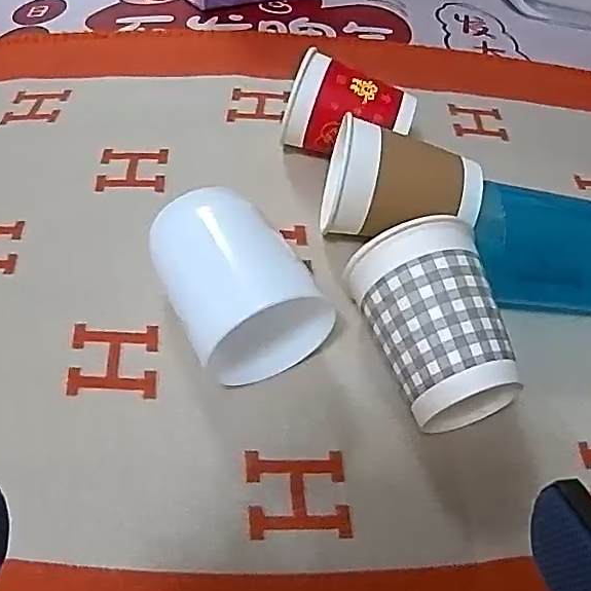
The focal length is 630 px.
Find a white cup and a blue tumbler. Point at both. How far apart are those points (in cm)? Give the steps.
White cup: at (241, 285), depth ~ 27.6 cm
Blue tumbler: at (564, 249), depth ~ 31.4 cm
Gap across the image ~ 17.4 cm
Depth gap = 31.4 - 27.6 = 3.8 cm
Distance = sqrt(gap across the image**2 + depth gap**2) = sqrt(17.4**2 + 3.8**2) = 17.8 cm
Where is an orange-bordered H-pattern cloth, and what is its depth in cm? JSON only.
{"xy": [20, 259], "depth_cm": 35.1}
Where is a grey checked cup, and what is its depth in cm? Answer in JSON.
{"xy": [436, 326], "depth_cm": 26.8}
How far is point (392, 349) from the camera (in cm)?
28.4
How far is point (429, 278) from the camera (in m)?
0.276
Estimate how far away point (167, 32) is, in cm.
52.5
